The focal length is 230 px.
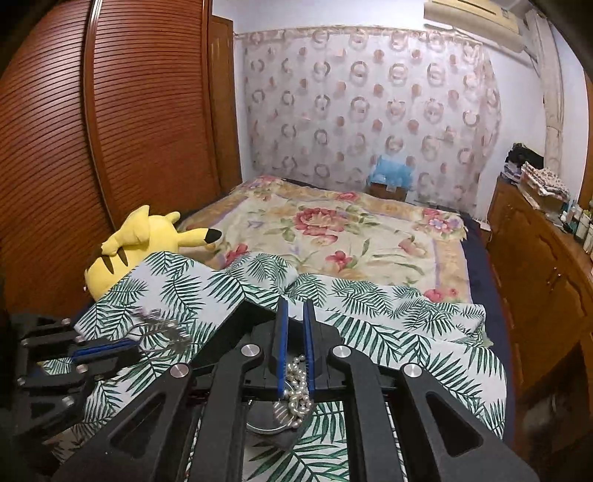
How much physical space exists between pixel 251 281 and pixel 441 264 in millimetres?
755

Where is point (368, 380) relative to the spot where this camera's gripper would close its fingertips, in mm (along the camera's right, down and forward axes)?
(23, 6, -66)

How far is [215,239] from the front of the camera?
793 mm

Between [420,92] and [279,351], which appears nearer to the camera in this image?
[279,351]

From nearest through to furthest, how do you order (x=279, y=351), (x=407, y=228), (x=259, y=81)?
1. (x=279, y=351)
2. (x=407, y=228)
3. (x=259, y=81)

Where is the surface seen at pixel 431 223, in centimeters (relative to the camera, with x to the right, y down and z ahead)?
(72.7, -14.4, 106.3)

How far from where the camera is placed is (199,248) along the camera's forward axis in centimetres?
81.6

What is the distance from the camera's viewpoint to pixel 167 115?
2.770 feet

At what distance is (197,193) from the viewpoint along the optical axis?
1207 millimetres

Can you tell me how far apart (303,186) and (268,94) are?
1135mm

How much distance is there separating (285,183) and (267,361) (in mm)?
1440

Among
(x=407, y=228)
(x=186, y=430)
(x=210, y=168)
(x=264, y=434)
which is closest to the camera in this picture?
(x=186, y=430)

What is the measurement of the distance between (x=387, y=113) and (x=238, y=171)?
5.218 ft

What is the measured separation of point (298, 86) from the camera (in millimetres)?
1634

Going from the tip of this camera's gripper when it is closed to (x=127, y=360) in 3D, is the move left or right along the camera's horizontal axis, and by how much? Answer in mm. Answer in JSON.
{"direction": "left", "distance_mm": 120}

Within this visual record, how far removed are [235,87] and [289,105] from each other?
0.636 m

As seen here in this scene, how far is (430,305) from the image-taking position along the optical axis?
50.0 centimetres

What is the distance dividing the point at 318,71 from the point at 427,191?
1.387 metres

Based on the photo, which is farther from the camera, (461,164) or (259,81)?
(259,81)

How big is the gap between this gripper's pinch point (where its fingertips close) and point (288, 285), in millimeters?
561

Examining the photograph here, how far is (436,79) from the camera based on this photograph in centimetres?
114.5

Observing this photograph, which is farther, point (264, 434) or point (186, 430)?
point (264, 434)

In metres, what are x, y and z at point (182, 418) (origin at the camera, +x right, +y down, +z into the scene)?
(-0.034, 0.051, 0.049)

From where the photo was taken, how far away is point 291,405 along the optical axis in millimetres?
190

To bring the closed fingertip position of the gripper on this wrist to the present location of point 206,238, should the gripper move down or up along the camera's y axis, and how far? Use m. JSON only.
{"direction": "up", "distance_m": 0.080}

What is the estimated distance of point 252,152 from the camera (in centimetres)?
220.1

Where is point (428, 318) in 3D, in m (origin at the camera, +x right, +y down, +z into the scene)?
(0.314, 0.160, 0.456)
